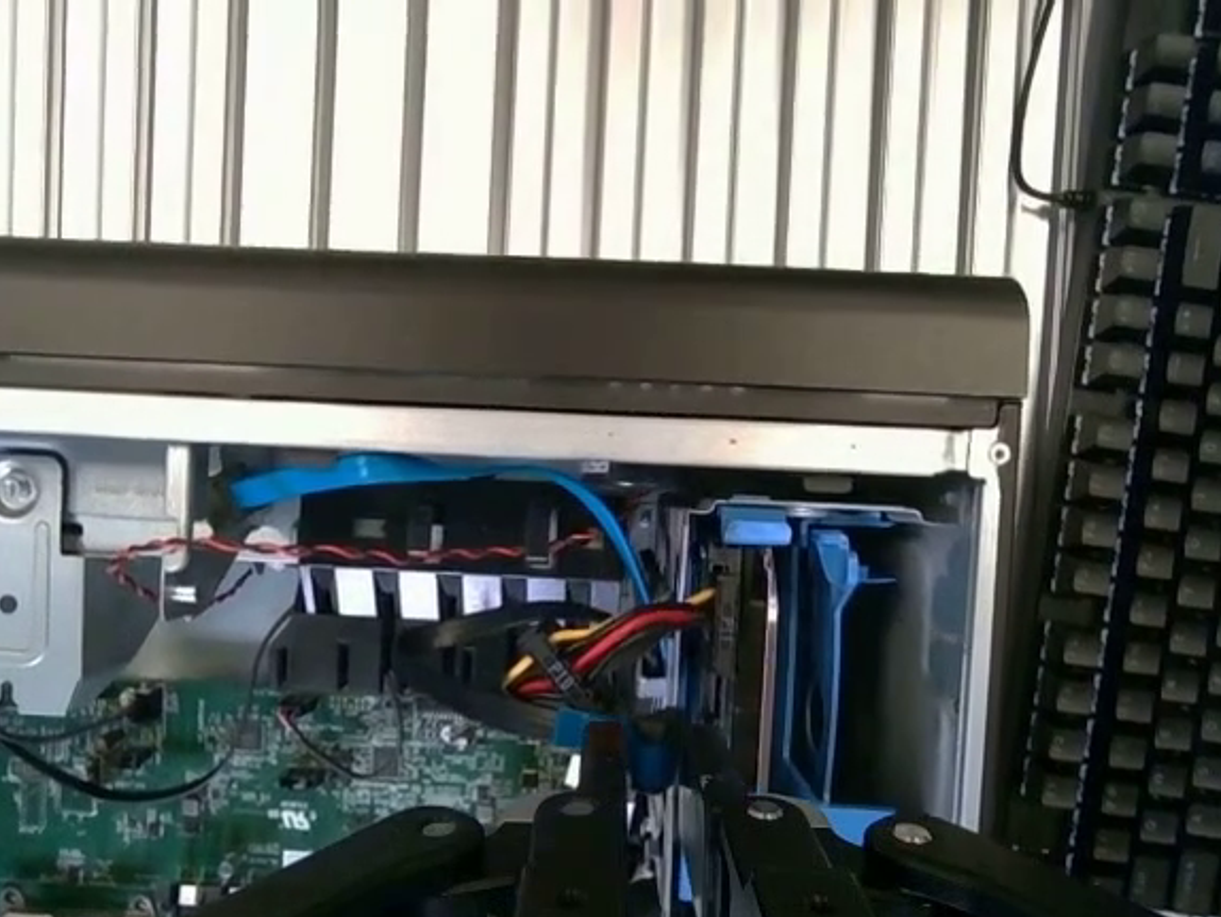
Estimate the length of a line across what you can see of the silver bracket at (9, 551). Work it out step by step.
Actual size ≈ 7.7 cm
Edges: (9, 454), (9, 688)
Size in the image = 688 - 454 = 234 px
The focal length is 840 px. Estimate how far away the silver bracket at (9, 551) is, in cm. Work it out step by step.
Distance = focal length × actual size / size in the image = 840 × 7.7 / 234 = 27.6 cm
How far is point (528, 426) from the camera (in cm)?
19.5
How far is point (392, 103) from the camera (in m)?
0.368
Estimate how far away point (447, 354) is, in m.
0.194
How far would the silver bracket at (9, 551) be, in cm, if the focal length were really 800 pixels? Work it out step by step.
Distance = focal length × actual size / size in the image = 800 × 7.7 / 234 = 26.3 cm
